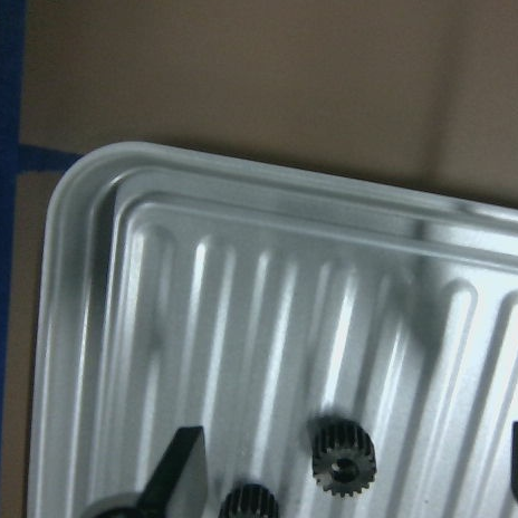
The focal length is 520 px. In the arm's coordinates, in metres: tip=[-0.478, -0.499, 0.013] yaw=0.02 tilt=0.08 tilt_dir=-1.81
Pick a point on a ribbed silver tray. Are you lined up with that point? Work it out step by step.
Ribbed silver tray: at (249, 300)
Where the gripper would land: (354, 418)
Error right in the image ≈ -0.033 m
Error up in the image ≈ 0.042 m
Image right, in the arm's axes = (cos(yaw), sin(yaw)) = (cos(0.02), sin(0.02)) = (1.000, 0.020)
Image up, in the arm's axes = (-sin(yaw), cos(yaw)) = (-0.020, 1.000)
Move = error right · image right + error up · image up = -0.033 · (1.000, 0.020) + 0.042 · (-0.020, 1.000) = (-0.034, 0.041) m
Goal = tip + move = (-0.478, -0.499) + (-0.034, 0.041) = (-0.512, -0.458) m
Length of the move = √((-0.034)² + 0.041²) = 0.053 m
Lined up (within 0.02 m)? 0.053 ≥ 0.02, so no
